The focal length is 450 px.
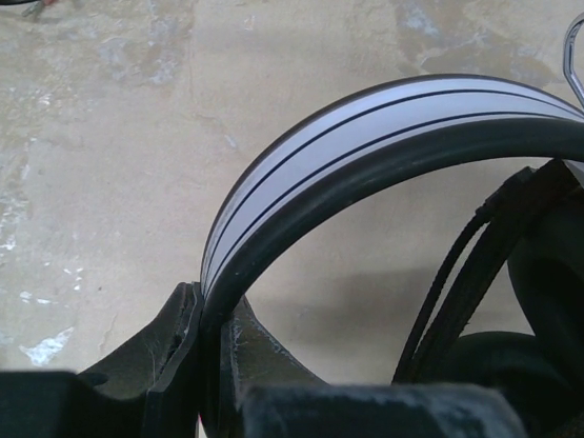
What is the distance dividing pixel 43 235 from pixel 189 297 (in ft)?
0.56

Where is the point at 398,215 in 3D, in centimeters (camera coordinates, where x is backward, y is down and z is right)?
(-28.1, -0.2, 6.3)

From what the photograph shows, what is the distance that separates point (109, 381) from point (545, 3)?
0.34 meters

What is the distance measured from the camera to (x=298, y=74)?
274mm

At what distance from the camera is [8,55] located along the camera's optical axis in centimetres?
24.5

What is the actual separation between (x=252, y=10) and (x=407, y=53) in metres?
0.10

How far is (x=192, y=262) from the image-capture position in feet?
0.85

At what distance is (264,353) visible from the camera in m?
0.09

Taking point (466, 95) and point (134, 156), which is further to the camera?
point (134, 156)

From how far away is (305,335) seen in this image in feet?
0.88

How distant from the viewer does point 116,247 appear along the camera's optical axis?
25.2cm

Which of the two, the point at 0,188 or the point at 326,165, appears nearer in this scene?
the point at 326,165

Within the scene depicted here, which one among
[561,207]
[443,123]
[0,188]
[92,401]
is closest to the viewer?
[92,401]

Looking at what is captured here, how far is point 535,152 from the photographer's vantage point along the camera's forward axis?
98 millimetres

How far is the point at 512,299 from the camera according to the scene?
11.43 inches

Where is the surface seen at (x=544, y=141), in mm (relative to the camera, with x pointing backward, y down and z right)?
(-97, -16, 51)

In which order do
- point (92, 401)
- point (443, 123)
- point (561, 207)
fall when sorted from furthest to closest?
point (561, 207) > point (443, 123) > point (92, 401)

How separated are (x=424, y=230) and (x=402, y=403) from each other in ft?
0.85

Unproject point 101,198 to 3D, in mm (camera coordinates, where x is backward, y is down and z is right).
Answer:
(-251, -12, -111)

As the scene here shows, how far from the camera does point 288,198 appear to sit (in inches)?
3.85

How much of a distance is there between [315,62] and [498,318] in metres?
0.19

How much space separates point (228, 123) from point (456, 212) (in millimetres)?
148
